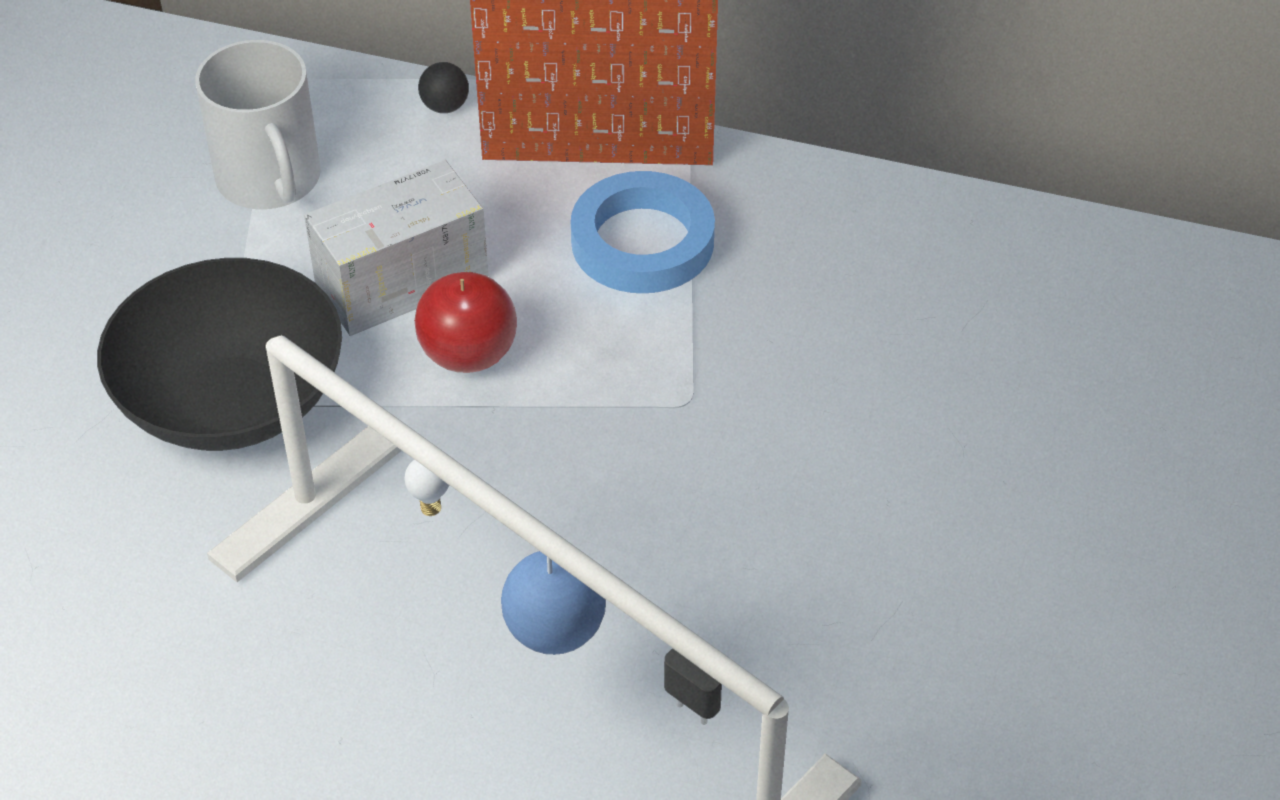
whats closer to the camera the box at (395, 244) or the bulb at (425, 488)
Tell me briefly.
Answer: the bulb
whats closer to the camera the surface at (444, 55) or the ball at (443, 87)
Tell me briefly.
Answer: the ball at (443, 87)
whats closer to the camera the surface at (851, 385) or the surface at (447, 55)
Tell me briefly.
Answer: the surface at (851, 385)
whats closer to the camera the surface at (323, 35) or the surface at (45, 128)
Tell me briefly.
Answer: the surface at (45, 128)
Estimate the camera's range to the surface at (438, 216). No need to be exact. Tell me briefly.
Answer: About 1.7 m.
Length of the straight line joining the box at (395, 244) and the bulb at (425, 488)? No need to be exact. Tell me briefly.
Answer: ~0.3 m
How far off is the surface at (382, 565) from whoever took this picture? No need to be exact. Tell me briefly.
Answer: Around 1.6 m.
